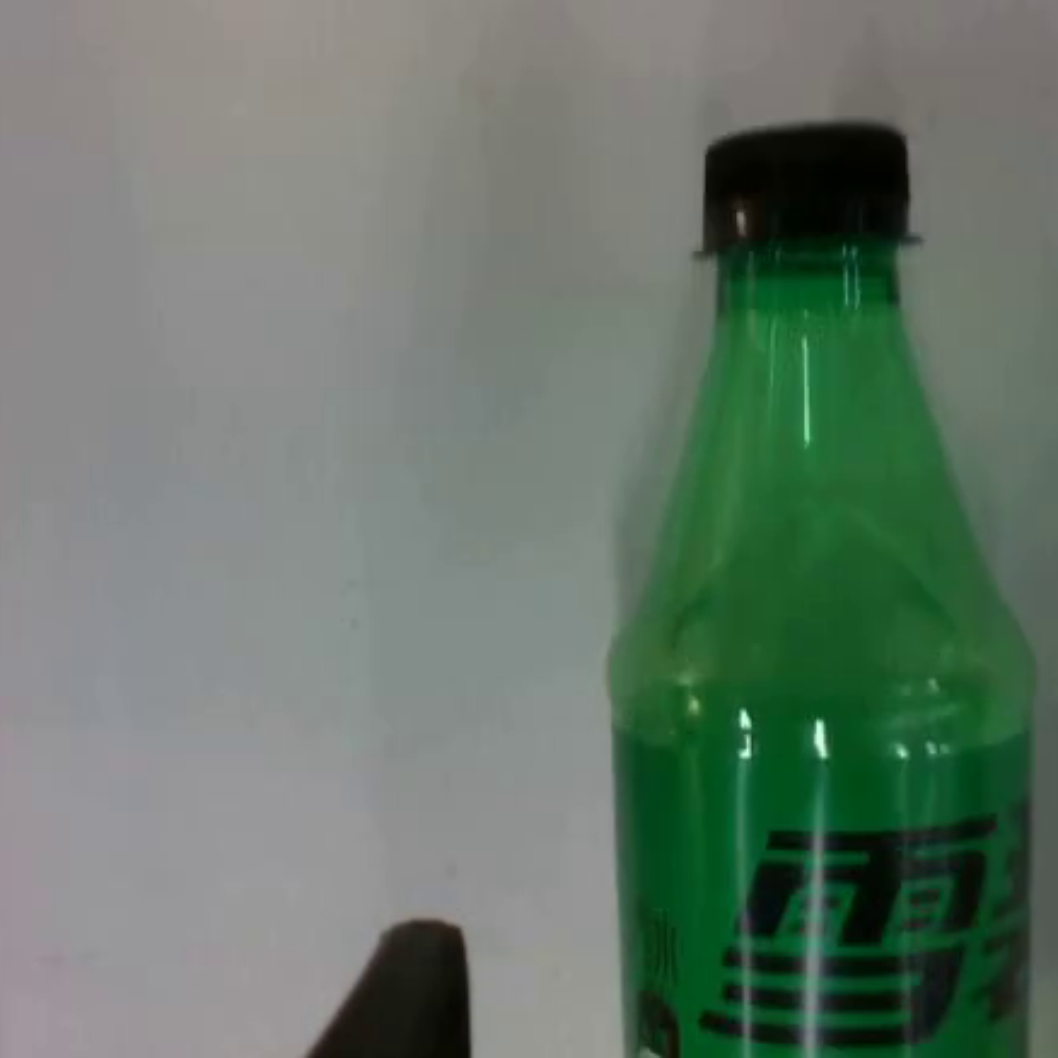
### If this photo were mirrored left to right, would the dark cap at (793, 182) end up on the right half?
no

### If the photo were read like a map with north at the top, which of the green bottle at (820, 663) or the dark cap at (793, 182) would be further south?
the green bottle

